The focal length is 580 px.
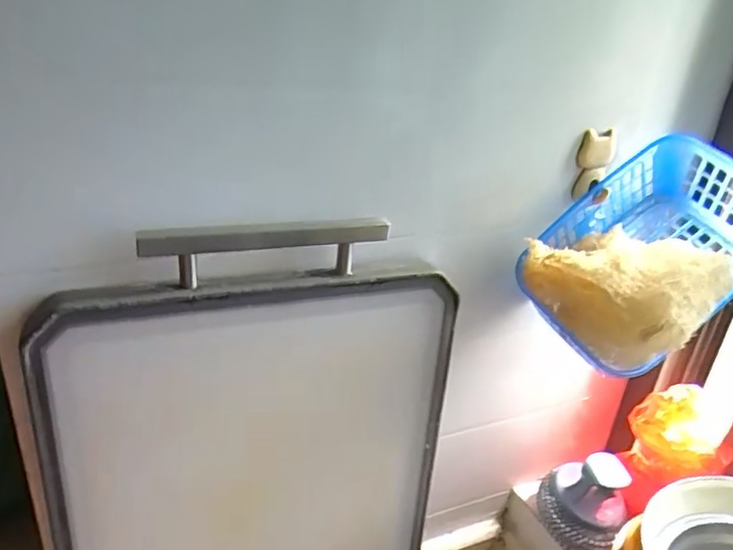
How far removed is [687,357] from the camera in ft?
1.856

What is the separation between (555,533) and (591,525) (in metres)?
0.033

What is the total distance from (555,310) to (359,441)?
177 mm

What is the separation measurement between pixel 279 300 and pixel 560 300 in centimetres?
20.7

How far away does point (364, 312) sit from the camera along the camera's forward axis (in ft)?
1.252

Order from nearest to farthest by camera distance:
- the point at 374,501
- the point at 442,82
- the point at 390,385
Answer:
the point at 442,82
the point at 390,385
the point at 374,501

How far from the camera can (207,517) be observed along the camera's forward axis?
442 mm

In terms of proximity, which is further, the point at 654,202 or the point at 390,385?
the point at 654,202

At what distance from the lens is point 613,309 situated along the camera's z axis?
383 mm

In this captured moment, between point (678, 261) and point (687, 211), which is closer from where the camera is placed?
point (678, 261)

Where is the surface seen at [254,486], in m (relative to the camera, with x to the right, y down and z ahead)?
(-0.086, 0.163, 0.442)

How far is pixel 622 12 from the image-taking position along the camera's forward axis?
0.400m

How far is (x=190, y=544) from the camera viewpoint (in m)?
0.445

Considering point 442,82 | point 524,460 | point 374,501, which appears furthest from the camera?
point 524,460

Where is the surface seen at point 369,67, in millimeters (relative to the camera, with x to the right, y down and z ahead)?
(2, -102, 282)

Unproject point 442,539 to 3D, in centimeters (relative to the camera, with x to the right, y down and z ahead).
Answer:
(7.6, 26.3, 57.2)

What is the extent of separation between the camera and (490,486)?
579 millimetres

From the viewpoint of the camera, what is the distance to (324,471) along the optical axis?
45.0 centimetres

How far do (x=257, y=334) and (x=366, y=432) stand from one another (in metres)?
0.129

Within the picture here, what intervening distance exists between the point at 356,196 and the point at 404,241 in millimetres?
109

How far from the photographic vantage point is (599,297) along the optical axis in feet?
1.267

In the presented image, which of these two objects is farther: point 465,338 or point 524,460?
point 524,460

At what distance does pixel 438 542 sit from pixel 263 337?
0.335m
